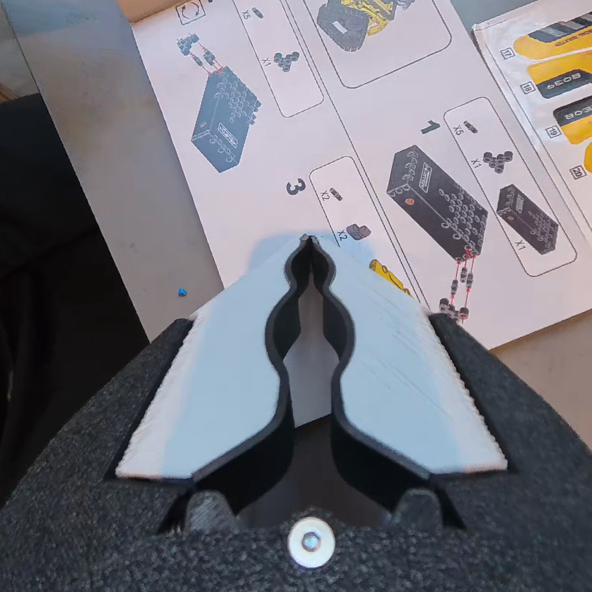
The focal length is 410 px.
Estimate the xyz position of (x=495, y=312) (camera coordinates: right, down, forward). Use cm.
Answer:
(7.2, 0.6, 14.1)

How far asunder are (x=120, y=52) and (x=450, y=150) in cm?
15.4

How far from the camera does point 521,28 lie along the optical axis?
0.155 metres

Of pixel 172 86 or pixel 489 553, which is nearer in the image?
pixel 489 553

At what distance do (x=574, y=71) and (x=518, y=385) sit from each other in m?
0.141

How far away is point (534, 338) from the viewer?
5.42 inches

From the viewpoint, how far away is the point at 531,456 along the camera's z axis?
0.215 ft

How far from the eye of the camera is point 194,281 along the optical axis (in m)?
0.163

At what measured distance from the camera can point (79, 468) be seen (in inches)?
2.62

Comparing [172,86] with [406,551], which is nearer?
[406,551]

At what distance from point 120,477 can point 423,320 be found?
6.9 cm

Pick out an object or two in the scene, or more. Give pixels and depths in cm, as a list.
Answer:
- open instruction booklet [303, 61]: 16.7 cm

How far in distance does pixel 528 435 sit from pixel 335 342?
0.171 feet

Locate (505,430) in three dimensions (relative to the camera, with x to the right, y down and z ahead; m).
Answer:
(0.037, 0.023, 0.069)

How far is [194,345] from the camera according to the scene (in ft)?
0.295

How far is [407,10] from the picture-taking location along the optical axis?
0.164 meters

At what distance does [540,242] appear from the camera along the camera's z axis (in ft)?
0.465
